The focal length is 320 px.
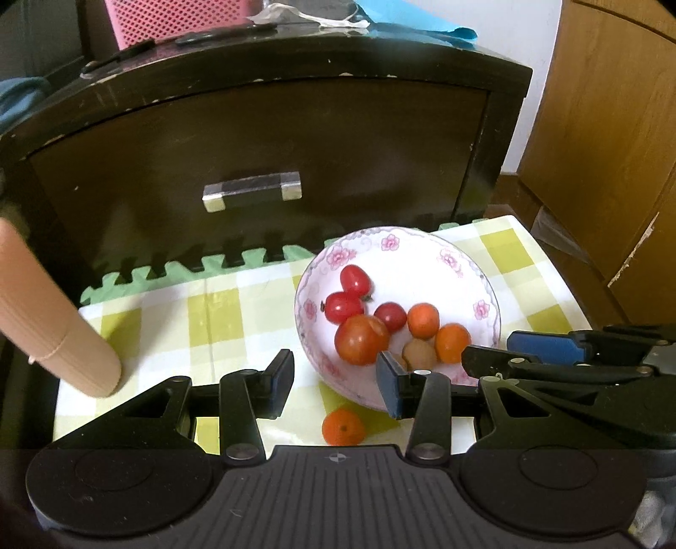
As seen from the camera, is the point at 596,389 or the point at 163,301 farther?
the point at 163,301

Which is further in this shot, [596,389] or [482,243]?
[482,243]

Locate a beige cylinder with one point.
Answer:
(54, 330)

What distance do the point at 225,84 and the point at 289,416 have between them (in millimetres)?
273

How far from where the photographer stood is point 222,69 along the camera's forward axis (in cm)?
18.8

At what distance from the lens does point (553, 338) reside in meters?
0.151

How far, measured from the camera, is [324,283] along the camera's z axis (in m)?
0.297

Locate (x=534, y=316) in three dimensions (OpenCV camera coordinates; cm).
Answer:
(21.7, 3.5, 29.7)

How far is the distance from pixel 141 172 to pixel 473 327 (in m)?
0.342

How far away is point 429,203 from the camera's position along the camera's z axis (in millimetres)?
345

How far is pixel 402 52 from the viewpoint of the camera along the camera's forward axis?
7.96 inches

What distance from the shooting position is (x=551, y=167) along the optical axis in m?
0.669

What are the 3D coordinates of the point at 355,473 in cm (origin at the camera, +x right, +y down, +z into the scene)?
(0.4, 3.7, 5.4)

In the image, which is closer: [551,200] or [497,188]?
[551,200]

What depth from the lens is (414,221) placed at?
36.3cm

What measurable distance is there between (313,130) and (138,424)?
256 millimetres

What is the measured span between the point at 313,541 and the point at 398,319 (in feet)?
0.780

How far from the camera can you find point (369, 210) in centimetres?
33.7
